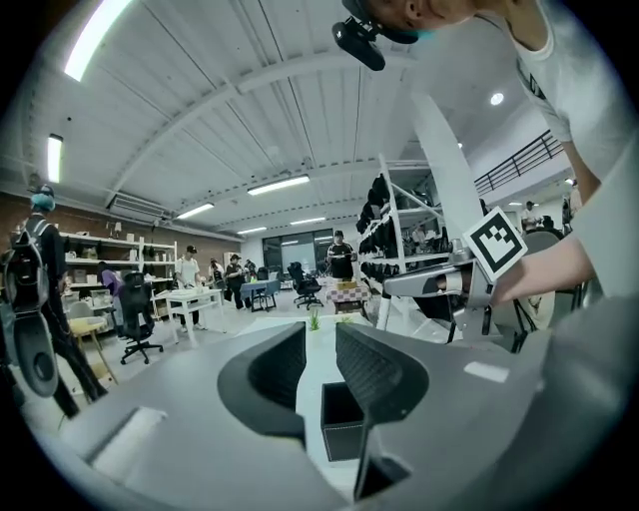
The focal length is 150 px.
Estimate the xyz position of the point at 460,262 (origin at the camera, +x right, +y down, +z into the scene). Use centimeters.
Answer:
(16.7, 1.3, 14.3)

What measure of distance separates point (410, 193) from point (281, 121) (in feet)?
5.832

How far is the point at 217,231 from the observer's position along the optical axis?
4297mm

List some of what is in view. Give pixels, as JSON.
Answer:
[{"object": "holder", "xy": [343, 428]}]

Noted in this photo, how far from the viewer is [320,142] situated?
2.018m

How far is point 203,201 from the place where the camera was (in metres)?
2.951

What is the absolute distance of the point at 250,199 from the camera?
3.397m

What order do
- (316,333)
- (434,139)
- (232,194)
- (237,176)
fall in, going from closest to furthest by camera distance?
(316,333) → (434,139) → (237,176) → (232,194)

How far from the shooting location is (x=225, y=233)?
14.596 ft

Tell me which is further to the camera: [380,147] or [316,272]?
[316,272]

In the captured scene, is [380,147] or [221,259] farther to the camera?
[221,259]

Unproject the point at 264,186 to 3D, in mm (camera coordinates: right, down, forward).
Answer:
(-1006, -1159, 2424)

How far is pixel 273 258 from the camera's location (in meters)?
4.516

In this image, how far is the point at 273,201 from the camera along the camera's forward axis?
12.304 feet

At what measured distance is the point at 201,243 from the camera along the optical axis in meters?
3.884

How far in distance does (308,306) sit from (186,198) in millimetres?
3798

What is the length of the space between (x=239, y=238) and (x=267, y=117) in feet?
12.752

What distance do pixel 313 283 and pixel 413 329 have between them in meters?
2.569
